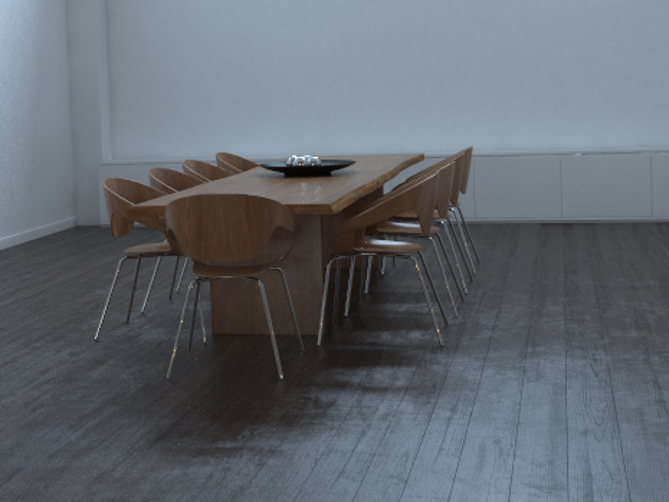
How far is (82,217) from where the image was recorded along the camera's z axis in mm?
12269

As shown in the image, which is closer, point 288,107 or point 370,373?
point 370,373

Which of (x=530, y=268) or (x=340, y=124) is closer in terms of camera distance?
(x=530, y=268)

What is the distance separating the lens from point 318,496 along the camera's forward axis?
407cm

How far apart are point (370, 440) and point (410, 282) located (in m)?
3.65

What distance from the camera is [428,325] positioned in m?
6.85

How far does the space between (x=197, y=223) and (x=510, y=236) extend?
5.28 metres

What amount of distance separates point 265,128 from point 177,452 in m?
7.81

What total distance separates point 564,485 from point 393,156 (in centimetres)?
533

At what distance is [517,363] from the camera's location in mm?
5927

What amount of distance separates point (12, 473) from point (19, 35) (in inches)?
287

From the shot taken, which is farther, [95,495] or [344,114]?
[344,114]

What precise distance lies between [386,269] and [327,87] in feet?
11.7

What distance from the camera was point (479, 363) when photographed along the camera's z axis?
234 inches

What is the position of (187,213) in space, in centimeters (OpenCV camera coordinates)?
(-65, -17, 565)

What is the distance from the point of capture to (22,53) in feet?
36.1

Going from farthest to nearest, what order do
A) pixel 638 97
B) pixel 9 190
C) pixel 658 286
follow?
pixel 638 97, pixel 9 190, pixel 658 286

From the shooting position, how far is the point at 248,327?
6.70 metres

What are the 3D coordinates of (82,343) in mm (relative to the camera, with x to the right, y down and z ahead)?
(-1307, 480, 6561)

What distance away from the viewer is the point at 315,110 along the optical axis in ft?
39.5

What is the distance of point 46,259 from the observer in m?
9.85

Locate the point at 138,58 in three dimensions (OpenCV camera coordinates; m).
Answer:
(-1.91, -1.88, 12.27)

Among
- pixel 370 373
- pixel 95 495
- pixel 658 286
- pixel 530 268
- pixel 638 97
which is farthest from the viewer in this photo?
pixel 638 97
